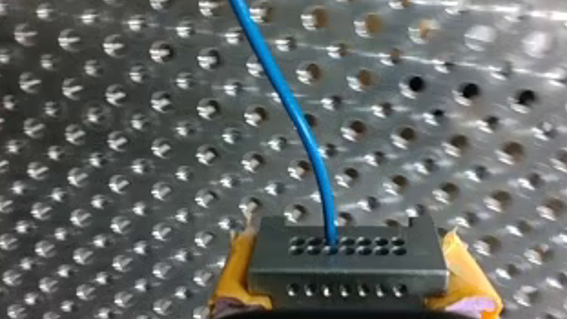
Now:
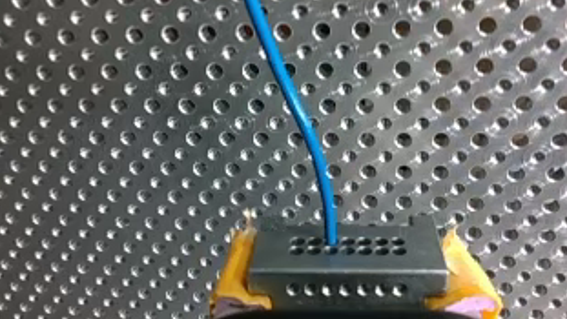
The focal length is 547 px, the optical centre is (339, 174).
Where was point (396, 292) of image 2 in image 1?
moved
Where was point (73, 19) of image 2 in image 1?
out of view
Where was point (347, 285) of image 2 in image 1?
moved
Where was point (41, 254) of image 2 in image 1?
out of view
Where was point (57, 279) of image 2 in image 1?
out of view
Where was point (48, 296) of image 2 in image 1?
out of view
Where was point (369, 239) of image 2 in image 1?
on the gripper
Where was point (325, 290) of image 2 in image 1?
moved
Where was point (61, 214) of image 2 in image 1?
out of view
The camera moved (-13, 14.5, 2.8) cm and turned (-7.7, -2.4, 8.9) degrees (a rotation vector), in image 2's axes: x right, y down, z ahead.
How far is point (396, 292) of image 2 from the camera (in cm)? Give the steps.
Match in image 1: it moved, so can't triangulate
Depth by eye ≈ 11.5 cm
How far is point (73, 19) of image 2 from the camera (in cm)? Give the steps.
Match in image 1: out of view, so can't triangulate
Depth by eye ≈ 29.2 cm
